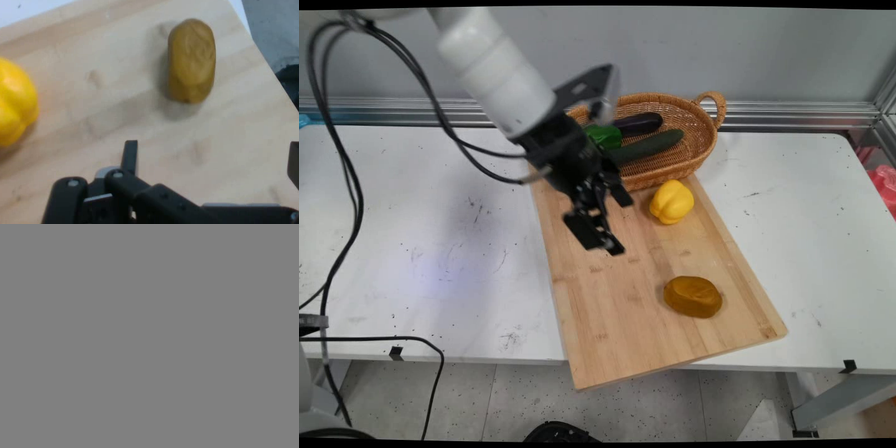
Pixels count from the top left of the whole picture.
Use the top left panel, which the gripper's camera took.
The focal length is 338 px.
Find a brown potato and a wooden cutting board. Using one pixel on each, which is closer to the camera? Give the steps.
Brown potato: pixel (192, 60), depth ~ 32.7 cm
Wooden cutting board: pixel (110, 95), depth ~ 37.0 cm
Compare the depths: 32.7 < 37.0
Closer to the camera: brown potato
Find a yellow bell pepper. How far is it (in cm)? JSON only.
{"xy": [1, 101], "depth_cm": 29.4}
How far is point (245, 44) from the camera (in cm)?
39.7
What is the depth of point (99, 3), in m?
0.408
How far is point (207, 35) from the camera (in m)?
0.343
